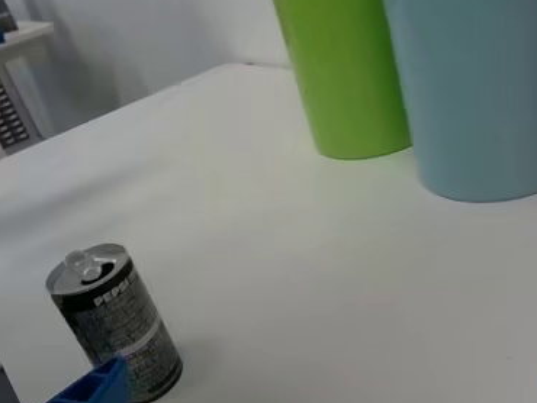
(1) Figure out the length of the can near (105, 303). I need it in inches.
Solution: 4.4 in.
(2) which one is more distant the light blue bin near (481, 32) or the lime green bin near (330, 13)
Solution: The lime green bin.
